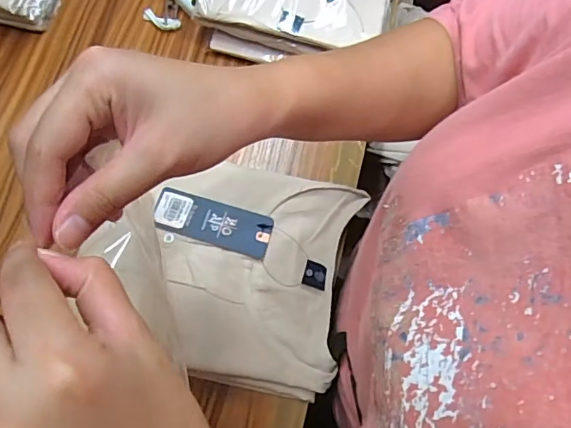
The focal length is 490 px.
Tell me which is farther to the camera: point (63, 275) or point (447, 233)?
point (447, 233)

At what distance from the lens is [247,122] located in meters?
0.221

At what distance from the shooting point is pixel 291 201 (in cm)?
51.6

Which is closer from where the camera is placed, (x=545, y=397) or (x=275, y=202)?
(x=545, y=397)

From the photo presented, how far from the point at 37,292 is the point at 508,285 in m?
0.192

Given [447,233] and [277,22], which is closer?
[447,233]

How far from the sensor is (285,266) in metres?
0.490

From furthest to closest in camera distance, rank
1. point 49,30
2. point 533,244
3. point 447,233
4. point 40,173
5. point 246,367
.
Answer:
point 49,30, point 246,367, point 447,233, point 533,244, point 40,173

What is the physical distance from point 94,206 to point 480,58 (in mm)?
251

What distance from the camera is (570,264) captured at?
0.667 ft

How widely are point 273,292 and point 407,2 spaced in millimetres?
748

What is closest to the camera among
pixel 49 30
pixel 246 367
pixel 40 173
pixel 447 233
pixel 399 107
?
pixel 40 173

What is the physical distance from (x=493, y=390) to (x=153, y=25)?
563 mm

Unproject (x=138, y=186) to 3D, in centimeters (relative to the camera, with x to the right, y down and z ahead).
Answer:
(-6.1, -1.1, 19.9)

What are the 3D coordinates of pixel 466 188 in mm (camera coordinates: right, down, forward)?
(89, -13, 244)

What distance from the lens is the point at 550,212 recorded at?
0.211m

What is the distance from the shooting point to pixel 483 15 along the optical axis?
31.4 centimetres

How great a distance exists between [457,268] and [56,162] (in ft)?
0.623

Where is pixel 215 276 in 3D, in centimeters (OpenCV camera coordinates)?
(-6.9, 6.0, 47.8)

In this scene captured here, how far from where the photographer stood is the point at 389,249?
0.292 metres

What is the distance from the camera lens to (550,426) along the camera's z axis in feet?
0.591

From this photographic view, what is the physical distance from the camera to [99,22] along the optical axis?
600mm

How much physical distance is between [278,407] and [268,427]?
21 millimetres
